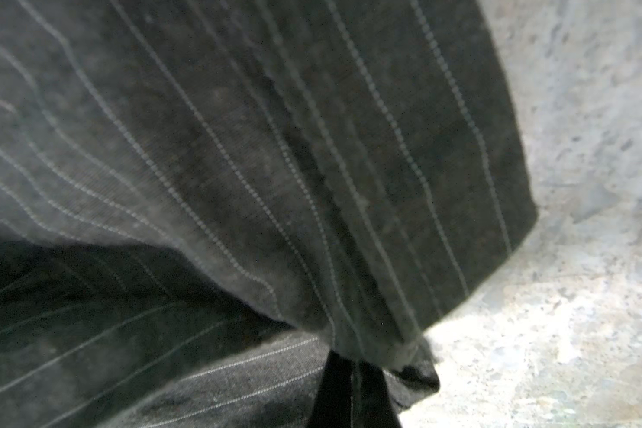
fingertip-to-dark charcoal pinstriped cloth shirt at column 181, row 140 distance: 7.5 cm
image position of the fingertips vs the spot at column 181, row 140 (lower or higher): lower
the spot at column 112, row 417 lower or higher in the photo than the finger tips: lower
